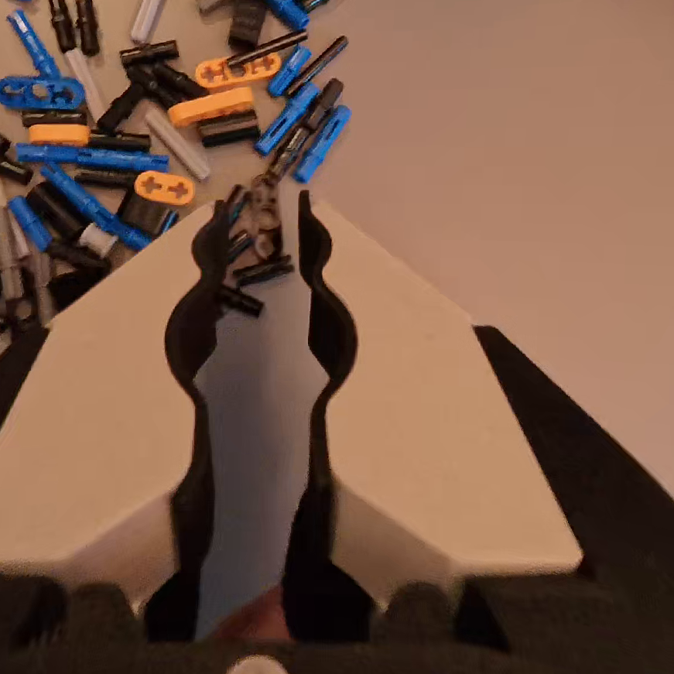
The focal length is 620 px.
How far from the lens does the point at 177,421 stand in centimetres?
7.8

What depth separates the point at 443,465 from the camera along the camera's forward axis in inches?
3.04

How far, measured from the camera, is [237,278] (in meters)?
0.16

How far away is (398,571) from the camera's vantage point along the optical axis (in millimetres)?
73

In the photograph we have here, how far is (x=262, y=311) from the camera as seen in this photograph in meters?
0.17

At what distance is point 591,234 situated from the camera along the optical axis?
186 mm
